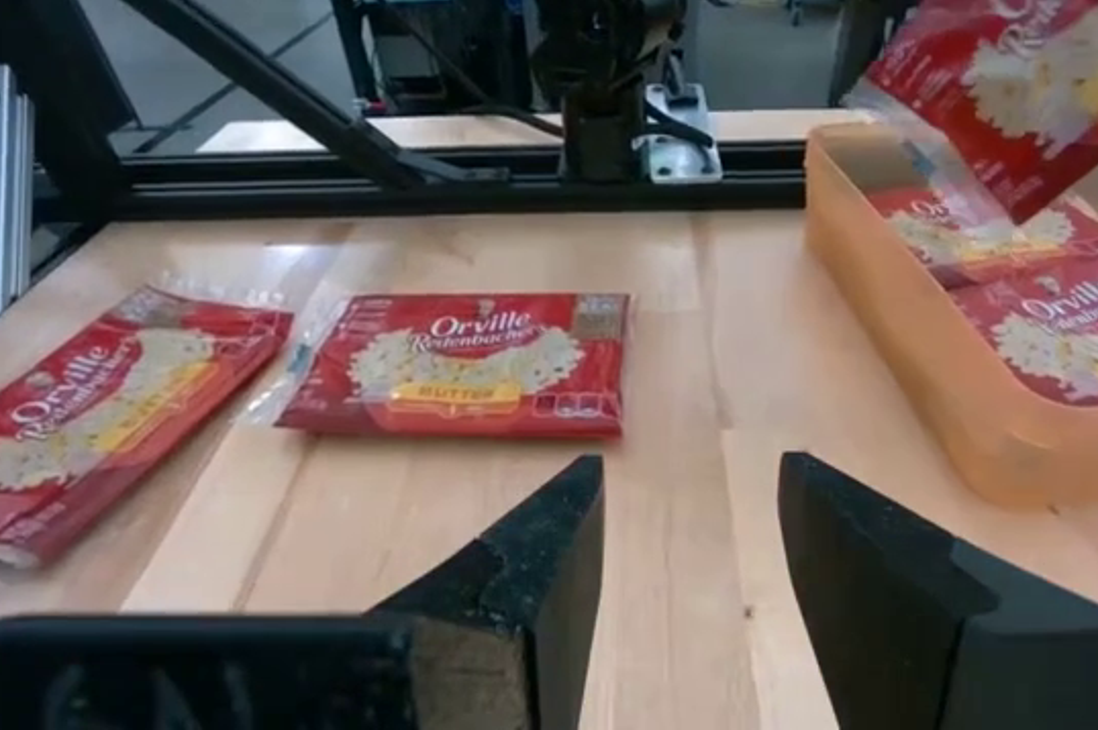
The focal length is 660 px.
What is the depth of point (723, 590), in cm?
24.4
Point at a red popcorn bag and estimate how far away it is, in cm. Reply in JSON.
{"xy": [1019, 80], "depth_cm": 28.3}
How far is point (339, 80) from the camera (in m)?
2.942
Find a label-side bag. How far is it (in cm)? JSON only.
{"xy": [425, 363], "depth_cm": 32.4}
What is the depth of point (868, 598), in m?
0.074
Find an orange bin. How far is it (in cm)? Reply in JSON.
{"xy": [1041, 453], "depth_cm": 23.6}
